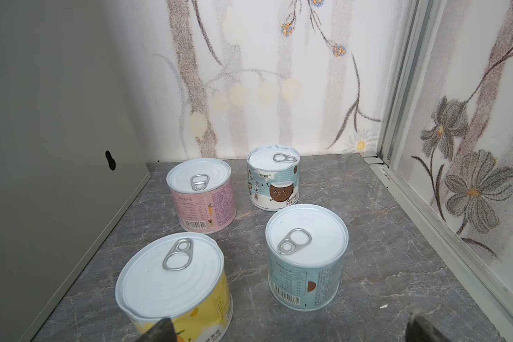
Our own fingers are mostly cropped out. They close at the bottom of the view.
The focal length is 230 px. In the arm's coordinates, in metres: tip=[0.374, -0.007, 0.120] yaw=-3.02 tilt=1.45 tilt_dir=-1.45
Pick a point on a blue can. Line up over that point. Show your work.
Blue can: pixel (305, 254)
Where the gripper would land: below the picture
Gap right in the picture: about 0.014 m
Gap up in the picture: about 0.088 m
Picture right, in the arm's axes = (cos(yaw), sin(yaw)) = (cos(-3.02), sin(-3.02)) = (-0.993, -0.121)
Picture up, in the arm's axes = (-sin(yaw), cos(yaw)) = (0.121, -0.993)
Move = gap right * picture right + gap up * picture up = 0.014 * (-0.993, -0.121) + 0.088 * (0.121, -0.993) = (-0.003, -0.089) m
Goal = tip + move = (0.374, -0.007) + (-0.003, -0.089) = (0.371, -0.096) m
Distance to move = sqrt((-0.003)^2 + (-0.089)^2) = 0.089 m
Already lined up (within 0.02 m)? 0.089 >= 0.02, so no
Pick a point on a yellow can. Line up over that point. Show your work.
Yellow can: pixel (173, 292)
Where the gripper would land: below the picture
Gap right in the picture: about -0.083 m
Gap up in the picture: about 0.053 m
Picture right, in the arm's axes = (cos(yaw), sin(yaw)) = (cos(-3.02), sin(-3.02)) = (-0.993, -0.121)
Picture up, in the arm's axes = (-sin(yaw), cos(yaw)) = (0.121, -0.993)
Move = gap right * picture right + gap up * picture up = -0.083 * (-0.993, -0.121) + 0.053 * (0.121, -0.993) = (0.089, -0.043) m
Goal = tip + move = (0.374, -0.007) + (0.089, -0.043) = (0.463, -0.050) m
Distance to move = sqrt(0.089^2 + (-0.043)^2) = 0.099 m
Already lined up (within 0.02 m)? 0.099 >= 0.02, so no
